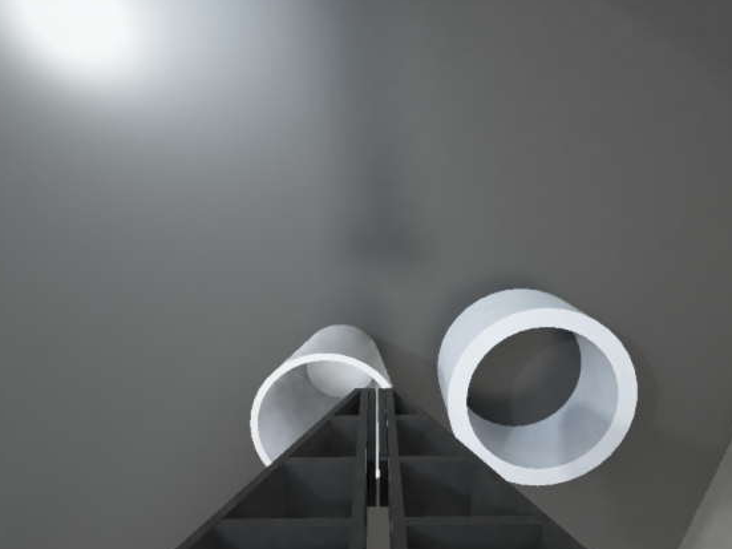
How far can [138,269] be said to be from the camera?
29.7cm

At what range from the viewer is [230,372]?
1.003 feet

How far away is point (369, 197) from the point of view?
0.939ft

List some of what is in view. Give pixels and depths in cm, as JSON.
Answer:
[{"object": "cup", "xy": [315, 387], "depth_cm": 30.0}]

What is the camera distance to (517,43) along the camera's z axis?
27.1 cm

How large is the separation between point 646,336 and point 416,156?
170 mm

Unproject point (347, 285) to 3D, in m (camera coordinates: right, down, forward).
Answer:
(-0.011, 0.006, 0.295)

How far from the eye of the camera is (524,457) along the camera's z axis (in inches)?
10.60

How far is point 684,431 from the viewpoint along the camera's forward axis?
30.4 centimetres

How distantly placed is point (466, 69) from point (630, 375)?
17.8 cm

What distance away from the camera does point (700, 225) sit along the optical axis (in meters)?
0.283

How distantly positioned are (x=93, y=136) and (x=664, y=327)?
13.39 inches

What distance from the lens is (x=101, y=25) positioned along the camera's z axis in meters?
0.276

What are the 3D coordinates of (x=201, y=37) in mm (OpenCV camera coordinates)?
(-87, -124, 275)
